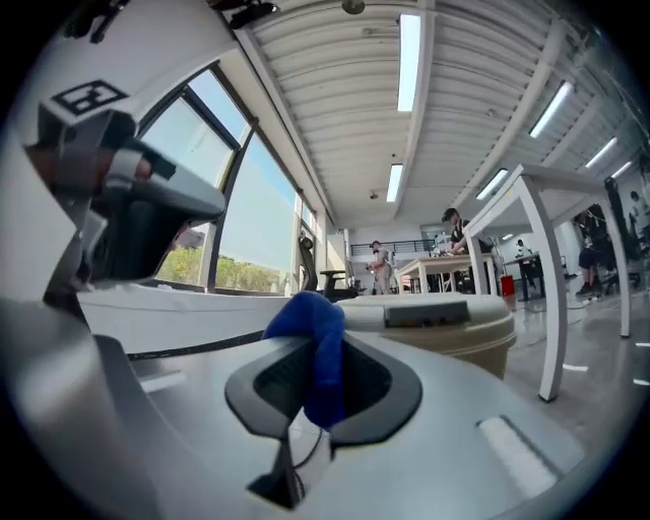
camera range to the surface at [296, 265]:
2.61 m
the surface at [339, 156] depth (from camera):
2.55 m
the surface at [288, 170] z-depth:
2.52 m
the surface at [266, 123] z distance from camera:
1.61 m
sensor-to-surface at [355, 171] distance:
2.89 m
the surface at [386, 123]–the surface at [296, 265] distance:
2.73 m
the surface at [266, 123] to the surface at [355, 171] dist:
1.90 m
